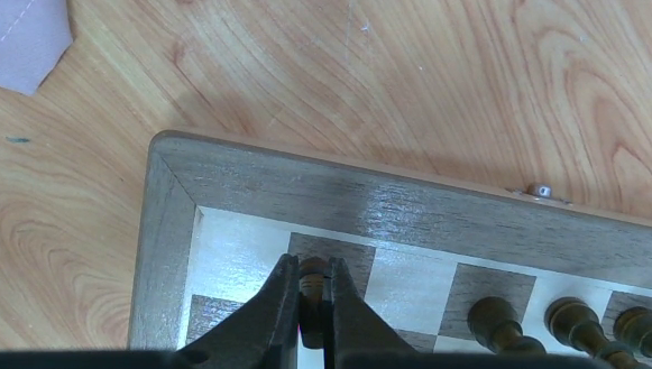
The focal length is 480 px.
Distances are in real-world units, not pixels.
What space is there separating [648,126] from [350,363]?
0.20 meters

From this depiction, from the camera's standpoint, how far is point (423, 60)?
182mm

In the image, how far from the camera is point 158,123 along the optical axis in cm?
18.5

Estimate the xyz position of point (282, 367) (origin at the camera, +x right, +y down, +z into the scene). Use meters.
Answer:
(-0.007, 0.028, 0.072)

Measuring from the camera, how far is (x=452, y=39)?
0.593ft

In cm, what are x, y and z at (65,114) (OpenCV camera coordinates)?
(-9.8, -2.6, 18.3)

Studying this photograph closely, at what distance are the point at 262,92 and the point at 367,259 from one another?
2.89 inches

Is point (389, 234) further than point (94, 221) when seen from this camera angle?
No

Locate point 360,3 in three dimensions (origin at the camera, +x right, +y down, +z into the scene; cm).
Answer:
(1.3, -6.5, 17.7)

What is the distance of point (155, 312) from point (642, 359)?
7.36 inches

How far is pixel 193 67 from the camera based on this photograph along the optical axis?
0.593 feet

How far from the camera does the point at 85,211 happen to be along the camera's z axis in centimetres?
19.1

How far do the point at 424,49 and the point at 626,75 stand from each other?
0.262ft

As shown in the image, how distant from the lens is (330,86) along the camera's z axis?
18.3 centimetres

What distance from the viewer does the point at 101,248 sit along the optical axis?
195mm

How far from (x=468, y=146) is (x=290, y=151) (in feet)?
0.23

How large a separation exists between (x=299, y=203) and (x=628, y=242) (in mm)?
122

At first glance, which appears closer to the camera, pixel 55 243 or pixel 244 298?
pixel 244 298

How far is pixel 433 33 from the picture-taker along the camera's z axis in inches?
7.08

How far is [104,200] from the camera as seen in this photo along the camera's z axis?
0.19 meters

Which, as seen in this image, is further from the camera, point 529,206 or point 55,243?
point 55,243
